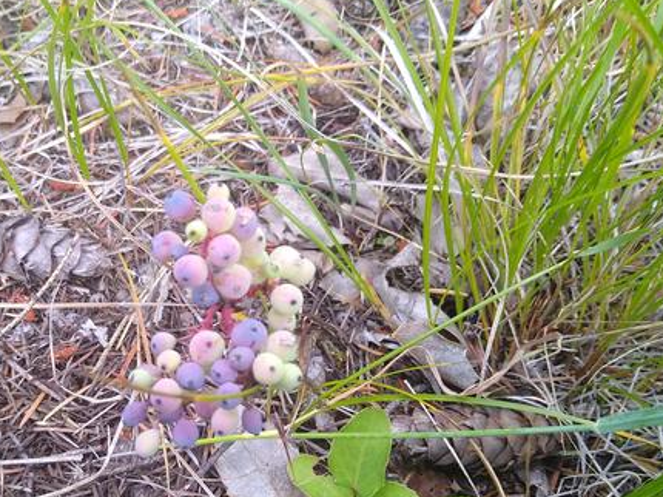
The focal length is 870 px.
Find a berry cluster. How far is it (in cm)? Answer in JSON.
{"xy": [236, 340], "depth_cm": 29.1}
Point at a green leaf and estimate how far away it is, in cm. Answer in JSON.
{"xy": [363, 453], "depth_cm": 32.2}
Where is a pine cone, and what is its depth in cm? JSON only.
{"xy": [474, 445], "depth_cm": 34.9}
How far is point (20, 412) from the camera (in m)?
0.382
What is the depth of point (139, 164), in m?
0.434
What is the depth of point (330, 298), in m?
0.398
